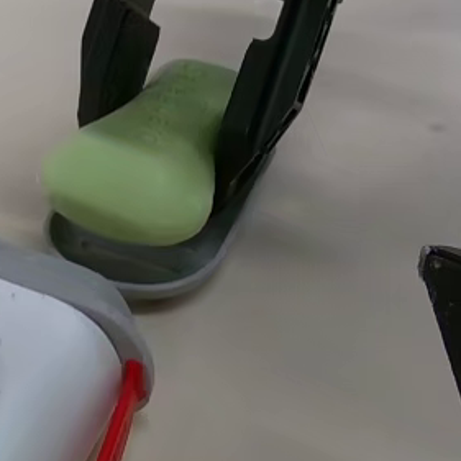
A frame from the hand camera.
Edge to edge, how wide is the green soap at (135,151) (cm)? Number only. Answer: 3.8
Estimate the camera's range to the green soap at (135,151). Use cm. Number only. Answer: 16.8
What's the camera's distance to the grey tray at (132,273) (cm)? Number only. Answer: 17.3
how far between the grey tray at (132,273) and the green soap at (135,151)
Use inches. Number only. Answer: 1.3
